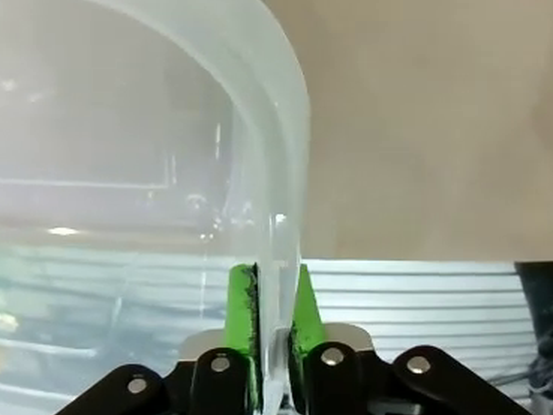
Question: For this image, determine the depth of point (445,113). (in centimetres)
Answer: 19.8

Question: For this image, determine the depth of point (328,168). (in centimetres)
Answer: 22.1

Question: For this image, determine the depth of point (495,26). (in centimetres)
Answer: 17.0

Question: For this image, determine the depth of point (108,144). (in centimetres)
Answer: 19.9

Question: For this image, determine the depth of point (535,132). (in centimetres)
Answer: 20.4

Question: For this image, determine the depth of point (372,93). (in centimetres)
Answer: 19.3

